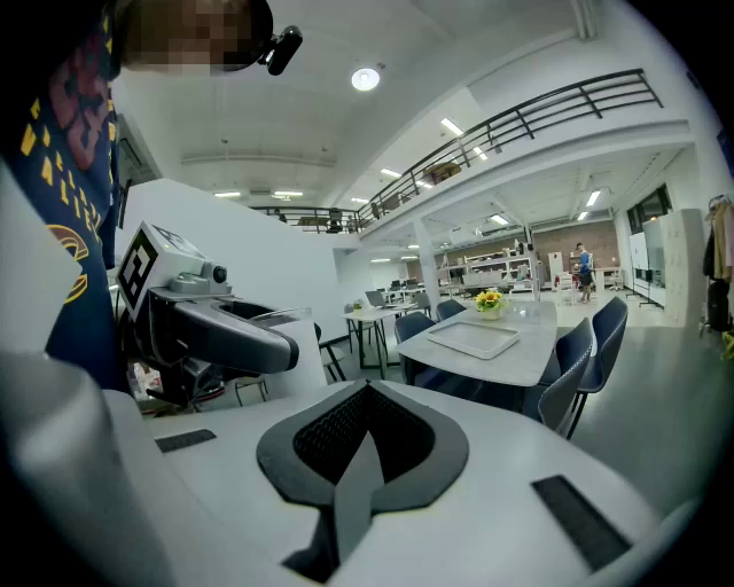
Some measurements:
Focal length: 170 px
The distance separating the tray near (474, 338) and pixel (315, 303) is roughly 2.62 m.
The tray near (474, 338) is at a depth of 0.72 m.
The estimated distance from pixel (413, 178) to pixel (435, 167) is 0.63 m.
